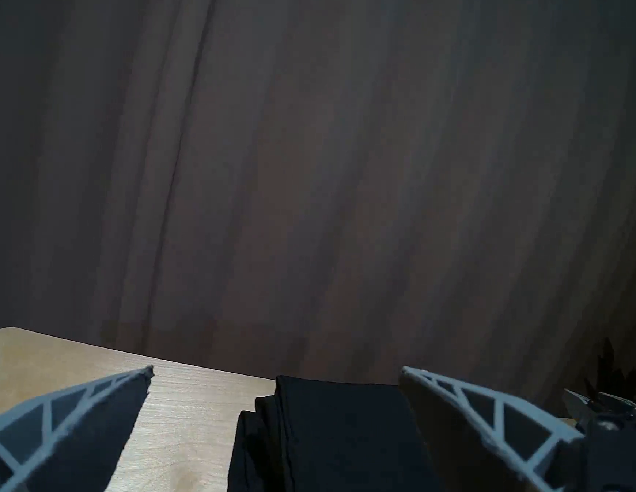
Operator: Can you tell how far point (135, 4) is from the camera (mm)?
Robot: 733 mm
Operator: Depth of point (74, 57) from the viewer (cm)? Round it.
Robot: 73 cm
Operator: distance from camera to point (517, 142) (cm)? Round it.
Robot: 102 cm
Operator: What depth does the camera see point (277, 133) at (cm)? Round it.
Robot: 90 cm
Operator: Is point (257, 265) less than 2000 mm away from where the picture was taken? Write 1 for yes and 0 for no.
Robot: 1
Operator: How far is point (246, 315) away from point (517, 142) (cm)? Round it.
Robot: 92 cm
